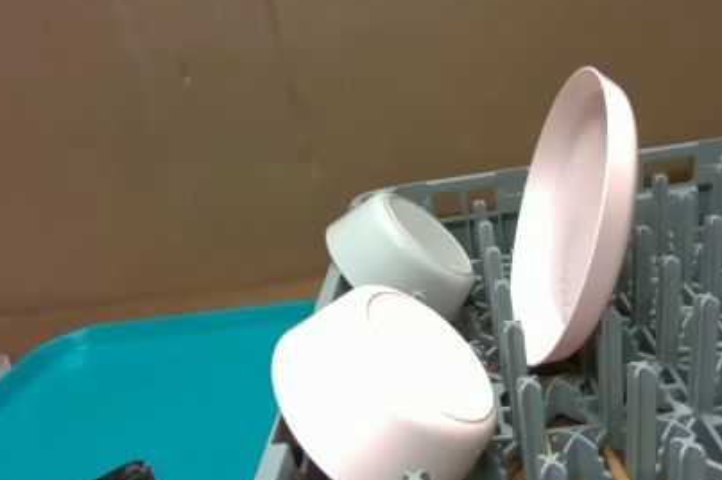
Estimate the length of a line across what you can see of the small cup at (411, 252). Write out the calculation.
Real size ≈ 10.5 cm
Opposite edges: (332, 225), (474, 275)
Apparent size = √((474 - 332)² + (275 - 225)²) = 151 px
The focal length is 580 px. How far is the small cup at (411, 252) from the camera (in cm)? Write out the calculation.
Distance = focal length × real size / apparent size = 580 × 10.5 / 151 = 40.3 cm
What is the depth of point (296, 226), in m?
0.627
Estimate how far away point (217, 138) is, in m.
0.586
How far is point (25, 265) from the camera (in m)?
0.665
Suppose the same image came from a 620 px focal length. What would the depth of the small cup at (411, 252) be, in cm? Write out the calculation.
Distance = focal length × real size / apparent size = 620 × 10.5 / 151 = 43.1 cm
